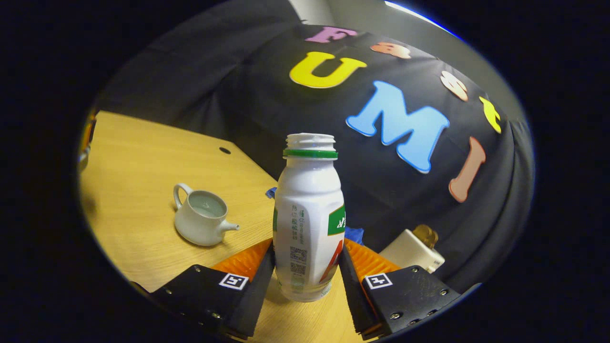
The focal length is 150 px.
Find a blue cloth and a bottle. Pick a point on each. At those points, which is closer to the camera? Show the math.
Blue cloth: pixel (354, 234), depth ~ 43.9 cm
Bottle: pixel (310, 206), depth ~ 8.6 cm
Depths: 8.6 < 43.9
Closer: bottle
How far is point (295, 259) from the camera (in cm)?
9.5
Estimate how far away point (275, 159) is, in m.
0.599
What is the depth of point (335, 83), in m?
0.501
